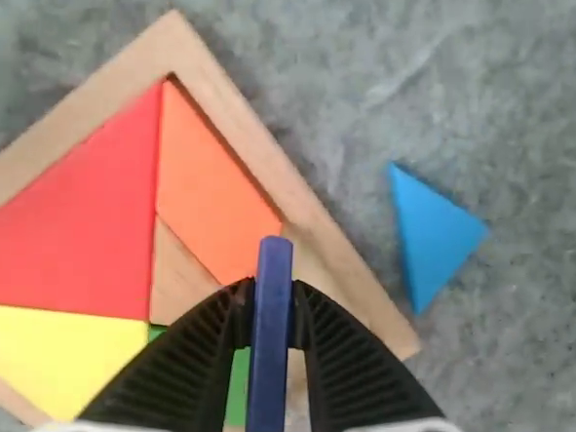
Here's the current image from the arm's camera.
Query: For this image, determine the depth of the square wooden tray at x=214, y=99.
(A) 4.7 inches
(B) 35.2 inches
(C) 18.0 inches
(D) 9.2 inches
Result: A
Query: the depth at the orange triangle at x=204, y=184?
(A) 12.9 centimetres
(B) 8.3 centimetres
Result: A
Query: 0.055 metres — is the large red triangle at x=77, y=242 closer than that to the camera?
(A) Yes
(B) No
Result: B
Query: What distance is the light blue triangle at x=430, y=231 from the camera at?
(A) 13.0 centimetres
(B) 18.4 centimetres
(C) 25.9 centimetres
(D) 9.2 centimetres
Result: A
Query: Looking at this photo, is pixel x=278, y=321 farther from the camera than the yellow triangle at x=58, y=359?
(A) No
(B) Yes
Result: A
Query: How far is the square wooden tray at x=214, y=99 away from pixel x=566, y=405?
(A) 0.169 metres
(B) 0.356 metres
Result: A
